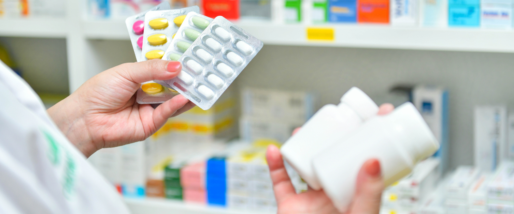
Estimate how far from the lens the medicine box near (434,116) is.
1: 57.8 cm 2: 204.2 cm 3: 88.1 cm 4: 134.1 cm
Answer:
3
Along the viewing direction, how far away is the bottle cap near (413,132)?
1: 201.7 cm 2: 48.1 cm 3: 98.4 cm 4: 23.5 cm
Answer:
2
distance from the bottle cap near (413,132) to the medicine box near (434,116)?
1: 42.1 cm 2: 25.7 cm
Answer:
1
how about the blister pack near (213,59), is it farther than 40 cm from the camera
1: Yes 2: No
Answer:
1
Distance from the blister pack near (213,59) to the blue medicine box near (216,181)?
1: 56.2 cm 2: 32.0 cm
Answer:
2
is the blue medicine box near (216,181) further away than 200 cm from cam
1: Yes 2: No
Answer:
2
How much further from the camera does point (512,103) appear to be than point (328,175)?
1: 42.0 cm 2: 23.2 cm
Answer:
1
